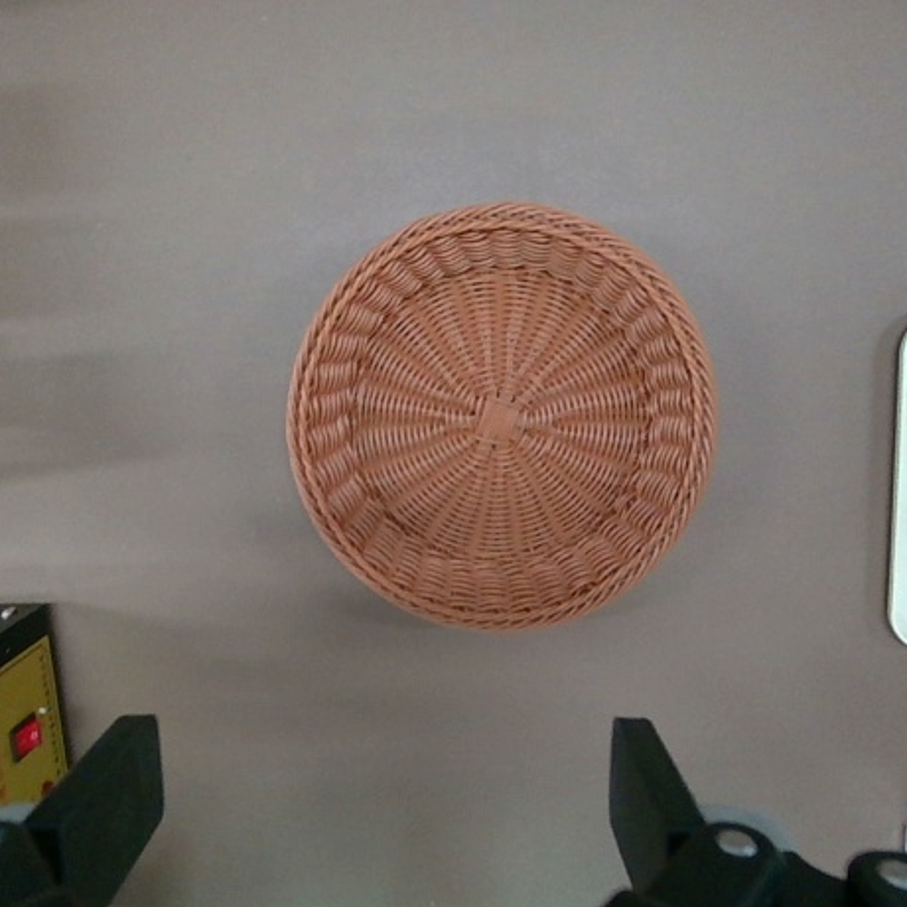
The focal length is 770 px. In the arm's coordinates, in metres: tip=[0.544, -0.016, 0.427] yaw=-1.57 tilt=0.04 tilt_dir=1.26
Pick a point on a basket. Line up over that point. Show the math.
Basket: pixel (499, 415)
Where the gripper would land: (448, 467)
Error right in the image ≈ 0.038 m
Error up in the image ≈ 0.039 m
Image right, in the arm's axes = (cos(yaw), sin(yaw)) = (cos(-1.57), sin(-1.57)) = (0.001, -1.000)
Image up, in the arm's axes = (-sin(yaw), cos(yaw)) = (1.000, 0.001)
Move = error right × image right + error up × image up = 0.038 × (0.001, -1.000) + 0.039 × (1.000, 0.001) = (0.039, -0.038) m
Goal = tip + move = (0.544, -0.016) + (0.039, -0.038) = (0.583, -0.054) m
Distance to move = √(0.039² + (-0.038)²) = 0.054 m
Lined up already (within 0.02 m)? 0.054 ≥ 0.02, so no
